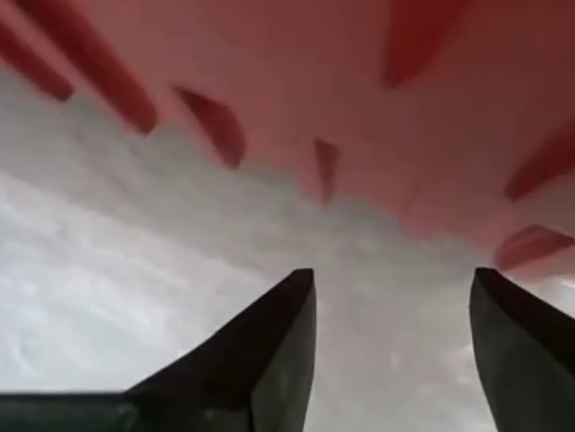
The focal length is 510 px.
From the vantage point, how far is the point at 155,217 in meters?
0.197

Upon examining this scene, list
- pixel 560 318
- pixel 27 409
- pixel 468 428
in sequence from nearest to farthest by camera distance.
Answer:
pixel 27 409 < pixel 560 318 < pixel 468 428

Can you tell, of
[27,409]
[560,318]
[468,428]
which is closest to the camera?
[27,409]

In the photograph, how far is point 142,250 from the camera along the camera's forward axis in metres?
0.194

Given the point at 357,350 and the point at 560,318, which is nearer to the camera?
the point at 560,318

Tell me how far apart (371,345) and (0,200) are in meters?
0.152

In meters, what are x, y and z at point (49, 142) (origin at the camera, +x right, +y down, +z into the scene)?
(-0.094, -0.029, 0.211)

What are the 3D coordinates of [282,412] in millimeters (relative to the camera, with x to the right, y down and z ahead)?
(-1, 30, 78)

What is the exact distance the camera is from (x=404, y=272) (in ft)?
0.589

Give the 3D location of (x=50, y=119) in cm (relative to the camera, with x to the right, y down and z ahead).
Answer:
(-9.5, -3.9, 21.4)

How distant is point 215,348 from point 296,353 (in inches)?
0.74

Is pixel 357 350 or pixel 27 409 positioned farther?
pixel 357 350

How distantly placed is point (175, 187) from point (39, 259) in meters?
0.056

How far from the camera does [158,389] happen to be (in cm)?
6.0

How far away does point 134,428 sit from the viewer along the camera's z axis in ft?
0.120

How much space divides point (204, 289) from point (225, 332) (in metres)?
0.114

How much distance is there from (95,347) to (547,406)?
6.29 inches

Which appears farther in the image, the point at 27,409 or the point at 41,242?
the point at 41,242

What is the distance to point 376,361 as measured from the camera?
174 millimetres

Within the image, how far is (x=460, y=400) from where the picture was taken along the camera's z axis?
167mm

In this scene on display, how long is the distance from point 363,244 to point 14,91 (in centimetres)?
15.7

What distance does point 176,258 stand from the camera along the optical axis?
19.2cm

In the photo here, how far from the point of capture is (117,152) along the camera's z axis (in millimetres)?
206
